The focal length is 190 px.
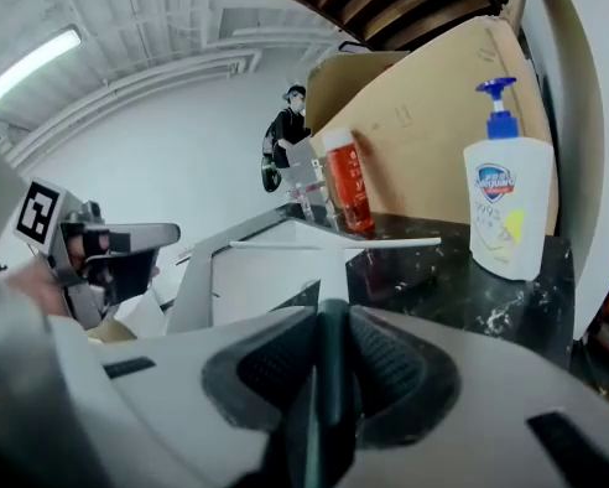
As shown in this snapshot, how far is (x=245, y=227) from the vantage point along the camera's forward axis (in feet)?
2.641

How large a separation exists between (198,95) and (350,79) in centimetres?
246.6

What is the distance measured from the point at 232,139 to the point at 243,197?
0.768m

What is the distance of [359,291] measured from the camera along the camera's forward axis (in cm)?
23.4

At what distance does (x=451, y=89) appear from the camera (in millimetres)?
133

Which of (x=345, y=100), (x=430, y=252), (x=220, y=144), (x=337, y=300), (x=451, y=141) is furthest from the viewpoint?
(x=220, y=144)

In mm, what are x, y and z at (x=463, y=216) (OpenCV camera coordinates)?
(255, -37, 236)

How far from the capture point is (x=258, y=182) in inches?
93.12

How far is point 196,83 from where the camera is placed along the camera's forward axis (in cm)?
173.6

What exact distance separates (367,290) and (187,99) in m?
2.855

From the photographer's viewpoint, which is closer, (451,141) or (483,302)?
(483,302)

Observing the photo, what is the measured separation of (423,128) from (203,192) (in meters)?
2.462

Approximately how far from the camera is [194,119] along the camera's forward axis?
187.9 cm

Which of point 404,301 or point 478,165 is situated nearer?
point 478,165

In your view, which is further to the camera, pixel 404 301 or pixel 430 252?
pixel 430 252

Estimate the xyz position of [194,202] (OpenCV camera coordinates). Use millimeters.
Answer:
(-1361, -472, 2141)

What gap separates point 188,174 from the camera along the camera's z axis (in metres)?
2.034

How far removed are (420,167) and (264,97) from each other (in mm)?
2745

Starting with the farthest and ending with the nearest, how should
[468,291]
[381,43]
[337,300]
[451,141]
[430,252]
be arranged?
1. [381,43]
2. [430,252]
3. [451,141]
4. [468,291]
5. [337,300]

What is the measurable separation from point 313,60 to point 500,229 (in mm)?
3559

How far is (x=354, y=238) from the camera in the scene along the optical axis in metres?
0.371

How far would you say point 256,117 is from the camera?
7.033ft

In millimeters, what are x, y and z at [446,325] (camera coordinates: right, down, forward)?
(127, 80, 141)
